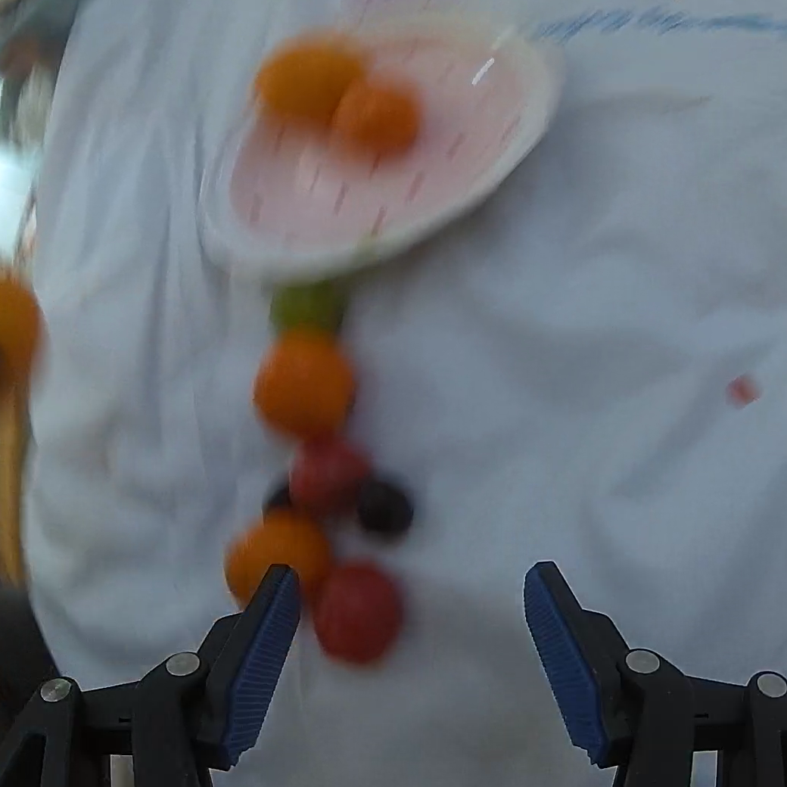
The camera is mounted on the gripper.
### Were the photo printed and hung upside down on a wall, which of the red fruit seen at column 359, row 613 or the green fruit seen at column 306, row 306 would be seen nearer the floor?
the green fruit

### Discarding the one that sits higher in the picture, which of the green fruit seen at column 306, row 306 or the red fruit seen at column 359, row 613 is kept?
the red fruit

